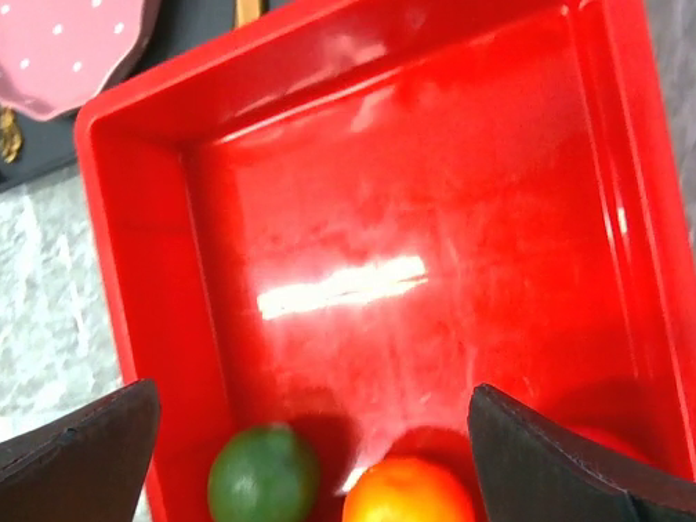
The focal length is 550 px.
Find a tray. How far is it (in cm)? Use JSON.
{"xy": [405, 217], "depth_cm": 32.0}
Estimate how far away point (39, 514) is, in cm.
9.1
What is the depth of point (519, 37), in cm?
28.3
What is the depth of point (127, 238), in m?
0.330
